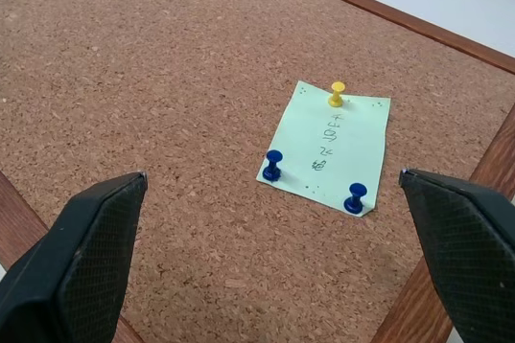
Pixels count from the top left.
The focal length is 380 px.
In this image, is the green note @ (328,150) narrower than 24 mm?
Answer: No.
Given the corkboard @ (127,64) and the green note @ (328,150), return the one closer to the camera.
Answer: green note
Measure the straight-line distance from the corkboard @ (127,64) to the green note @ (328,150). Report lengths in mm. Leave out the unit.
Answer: 132
